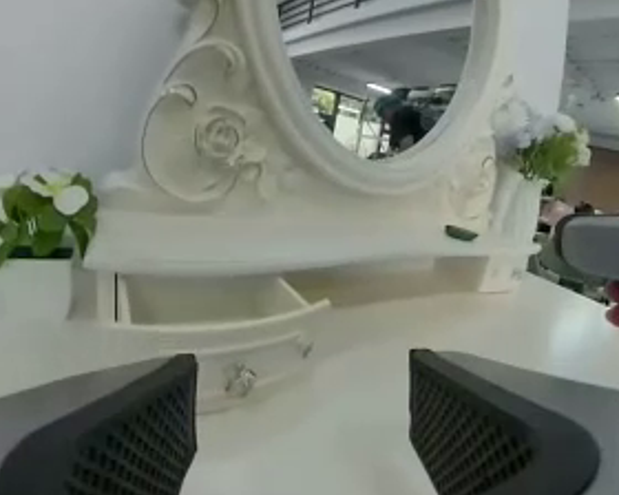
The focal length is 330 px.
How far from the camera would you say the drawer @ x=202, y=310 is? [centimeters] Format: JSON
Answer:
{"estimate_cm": 31.7}
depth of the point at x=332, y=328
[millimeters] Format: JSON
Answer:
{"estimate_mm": 390}
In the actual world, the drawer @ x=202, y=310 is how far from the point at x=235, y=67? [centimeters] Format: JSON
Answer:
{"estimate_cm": 26.3}
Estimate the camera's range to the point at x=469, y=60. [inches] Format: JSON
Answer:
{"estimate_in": 22.1}
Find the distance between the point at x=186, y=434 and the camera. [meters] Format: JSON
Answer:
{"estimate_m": 0.088}
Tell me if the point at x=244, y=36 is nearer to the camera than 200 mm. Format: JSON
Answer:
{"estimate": false}
